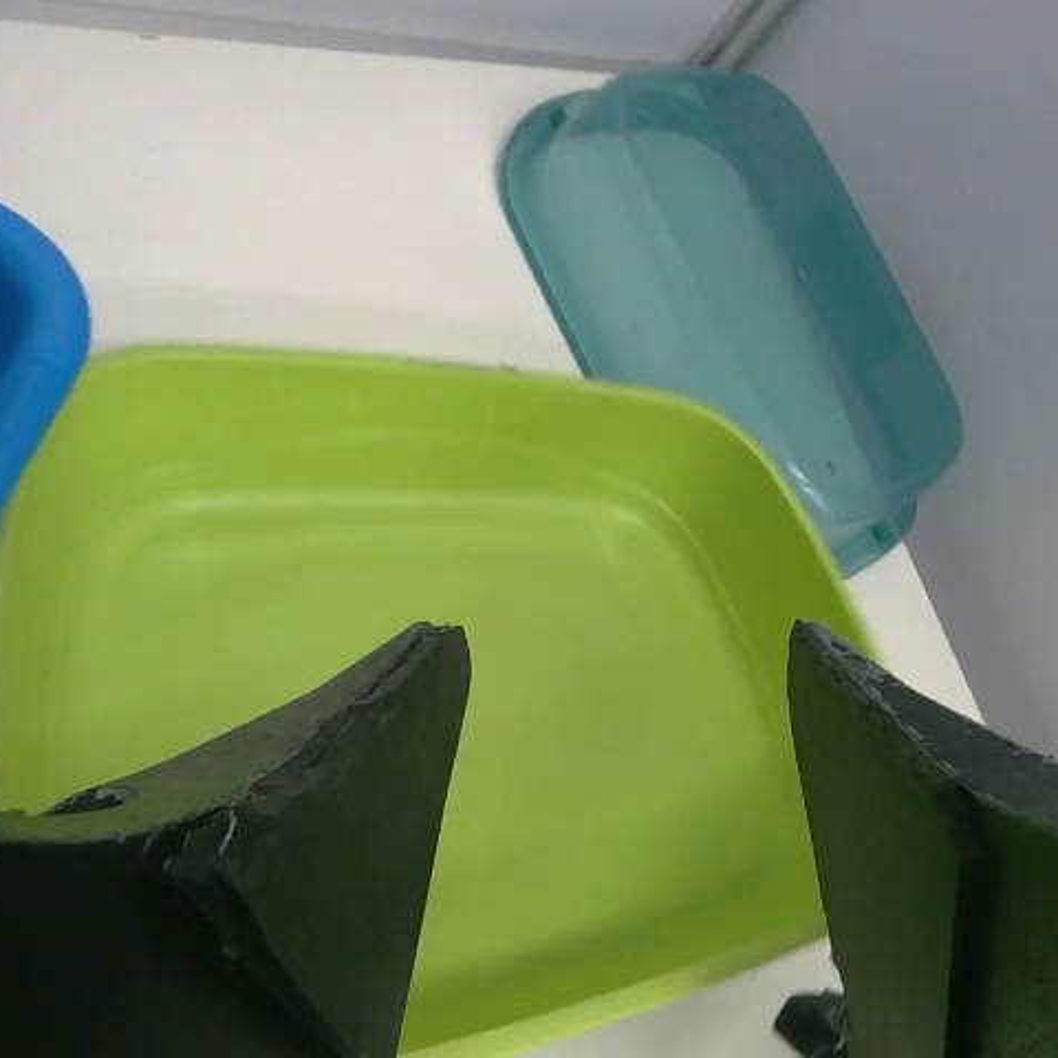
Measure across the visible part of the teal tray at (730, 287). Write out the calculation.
True span ≈ 34.9 cm
Edge pixels: (608, 83), (866, 565)
Span in pixels = √((866 - 608)² + (565 - 83)²) = 547 px
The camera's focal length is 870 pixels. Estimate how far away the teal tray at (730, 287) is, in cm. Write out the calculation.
Depth = focal length · true span / span in pixels = 870 · 34.9 / 547 = 55.5 cm
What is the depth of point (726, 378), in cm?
49.6
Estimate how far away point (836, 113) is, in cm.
64.8
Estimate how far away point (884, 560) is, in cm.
63.0
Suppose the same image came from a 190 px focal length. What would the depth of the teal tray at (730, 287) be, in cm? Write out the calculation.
Depth = focal length · true span / span in pixels = 190 · 34.9 / 547 = 12.1 cm
